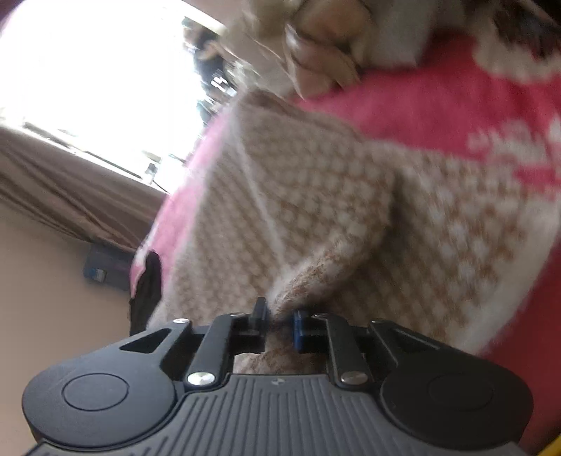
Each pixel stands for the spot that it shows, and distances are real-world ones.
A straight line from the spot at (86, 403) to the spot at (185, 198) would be 66.0cm long.
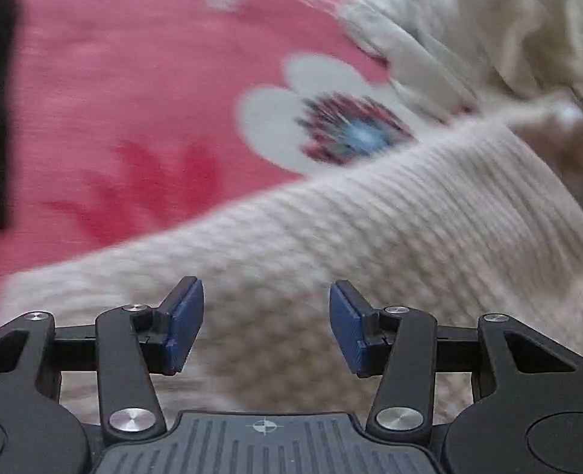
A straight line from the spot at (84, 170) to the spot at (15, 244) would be 7.4cm long.
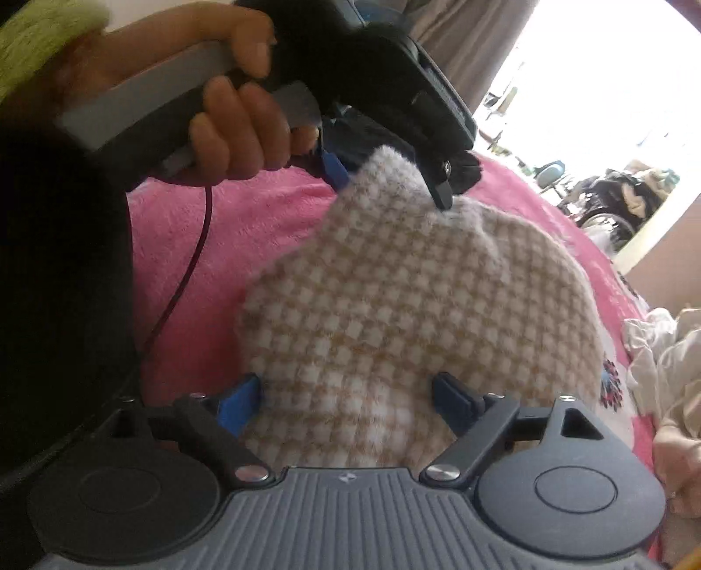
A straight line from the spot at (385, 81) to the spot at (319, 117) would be 4.3cm long.
